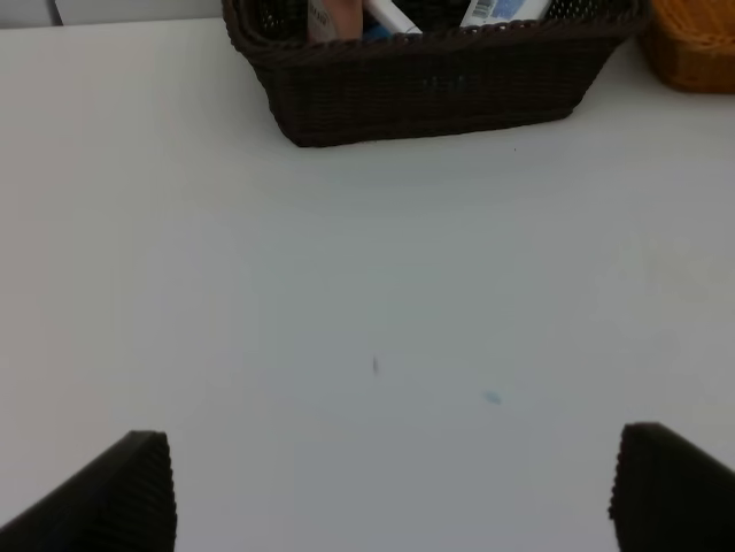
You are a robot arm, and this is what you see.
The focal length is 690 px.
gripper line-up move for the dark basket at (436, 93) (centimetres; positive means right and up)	(4.2, 0.6)
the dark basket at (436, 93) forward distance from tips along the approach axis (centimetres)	38.4
